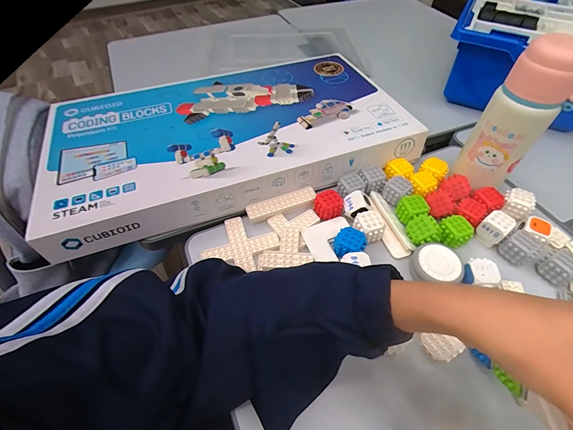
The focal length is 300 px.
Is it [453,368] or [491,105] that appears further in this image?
[491,105]

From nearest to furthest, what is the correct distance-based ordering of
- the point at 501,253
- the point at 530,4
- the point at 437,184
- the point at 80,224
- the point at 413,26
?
the point at 80,224 → the point at 501,253 → the point at 437,184 → the point at 530,4 → the point at 413,26

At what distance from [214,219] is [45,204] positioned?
0.656 ft

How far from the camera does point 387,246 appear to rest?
399 mm

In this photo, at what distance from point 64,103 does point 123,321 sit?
43.7cm

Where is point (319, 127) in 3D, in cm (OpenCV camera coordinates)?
(5.2, -13.6, 46.9)

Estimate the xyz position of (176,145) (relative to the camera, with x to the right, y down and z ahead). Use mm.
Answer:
(-158, -100, 432)

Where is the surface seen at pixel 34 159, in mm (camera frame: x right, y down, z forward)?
(-363, -81, 434)

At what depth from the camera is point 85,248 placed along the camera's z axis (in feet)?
1.22

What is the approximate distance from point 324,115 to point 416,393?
1.296 ft

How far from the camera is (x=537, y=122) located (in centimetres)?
35.8

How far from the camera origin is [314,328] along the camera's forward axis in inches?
8.37

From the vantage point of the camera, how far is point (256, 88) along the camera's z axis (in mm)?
542

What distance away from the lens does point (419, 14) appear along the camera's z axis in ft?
3.49

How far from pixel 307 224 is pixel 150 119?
301 millimetres

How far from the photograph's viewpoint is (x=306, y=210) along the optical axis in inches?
17.27

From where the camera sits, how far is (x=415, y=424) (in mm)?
281

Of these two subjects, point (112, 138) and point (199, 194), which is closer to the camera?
point (199, 194)

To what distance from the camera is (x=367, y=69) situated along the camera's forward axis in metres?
0.69

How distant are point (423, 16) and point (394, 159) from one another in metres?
0.90

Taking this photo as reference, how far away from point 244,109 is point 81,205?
0.917 ft

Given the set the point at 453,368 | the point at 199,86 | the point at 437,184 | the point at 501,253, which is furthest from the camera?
the point at 199,86

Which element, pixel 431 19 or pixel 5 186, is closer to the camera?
pixel 5 186
